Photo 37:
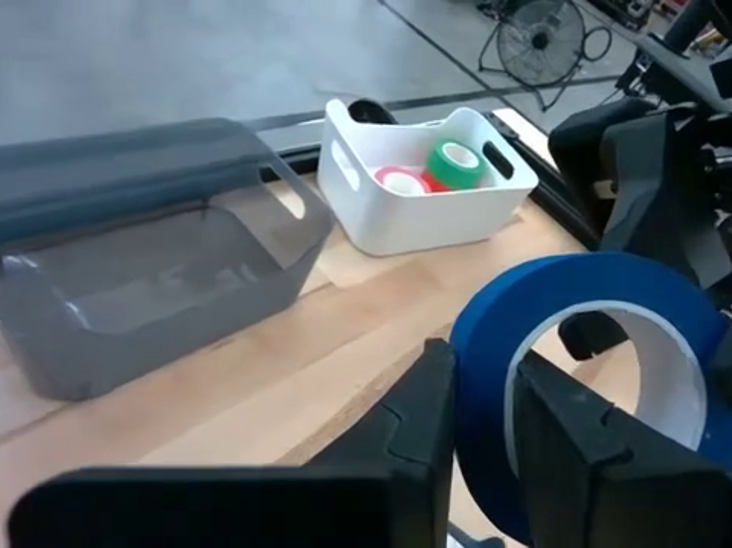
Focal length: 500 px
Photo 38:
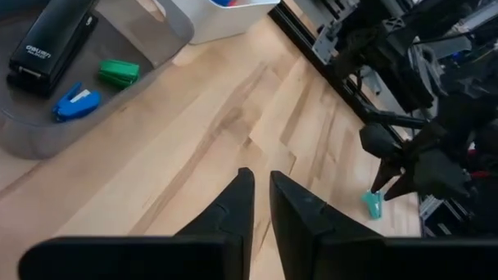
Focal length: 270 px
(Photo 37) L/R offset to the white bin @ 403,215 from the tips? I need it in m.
left: 0.042
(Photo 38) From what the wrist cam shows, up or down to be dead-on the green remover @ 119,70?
up
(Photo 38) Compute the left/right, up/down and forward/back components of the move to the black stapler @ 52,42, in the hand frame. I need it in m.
left: 0.179, up: 0.054, forward: 0.155
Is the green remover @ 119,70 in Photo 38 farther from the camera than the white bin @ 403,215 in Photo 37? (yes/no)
No
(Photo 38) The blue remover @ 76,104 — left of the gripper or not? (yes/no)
Yes
